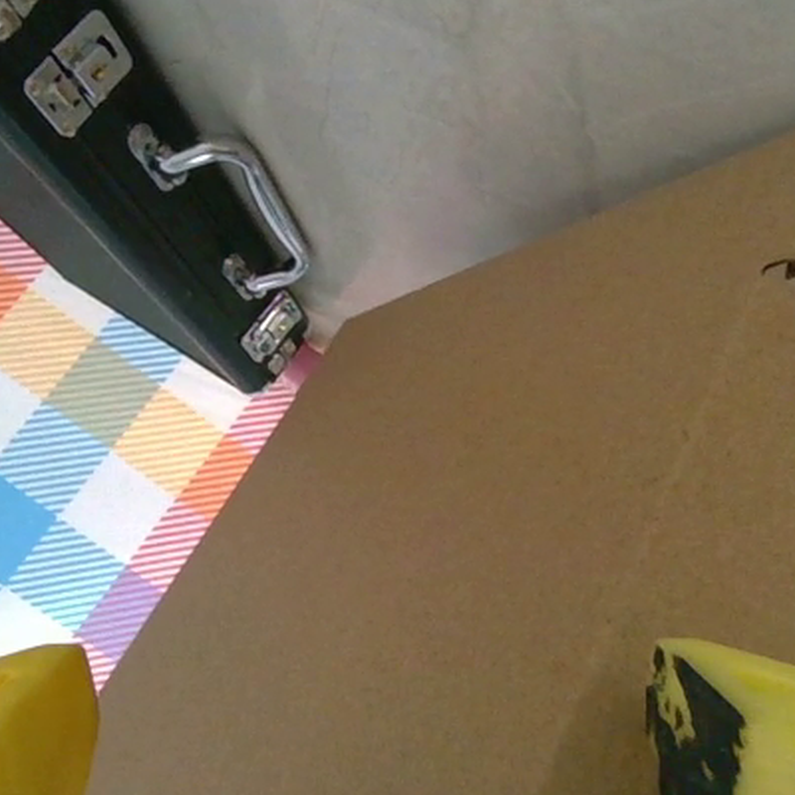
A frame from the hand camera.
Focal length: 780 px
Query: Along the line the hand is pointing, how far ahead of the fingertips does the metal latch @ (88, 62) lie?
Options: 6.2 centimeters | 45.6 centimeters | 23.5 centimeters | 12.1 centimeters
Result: 23.5 centimeters
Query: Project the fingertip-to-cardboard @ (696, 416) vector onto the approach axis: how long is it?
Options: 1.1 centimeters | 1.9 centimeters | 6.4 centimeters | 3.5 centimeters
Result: 3.5 centimeters
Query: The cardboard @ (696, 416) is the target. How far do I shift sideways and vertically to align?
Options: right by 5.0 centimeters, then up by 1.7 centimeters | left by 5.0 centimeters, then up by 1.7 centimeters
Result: right by 5.0 centimeters, then up by 1.7 centimeters
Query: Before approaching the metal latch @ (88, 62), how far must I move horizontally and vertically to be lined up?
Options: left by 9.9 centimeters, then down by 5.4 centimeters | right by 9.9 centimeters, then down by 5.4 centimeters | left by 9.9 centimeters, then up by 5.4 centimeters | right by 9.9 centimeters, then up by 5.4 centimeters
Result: left by 9.9 centimeters, then up by 5.4 centimeters
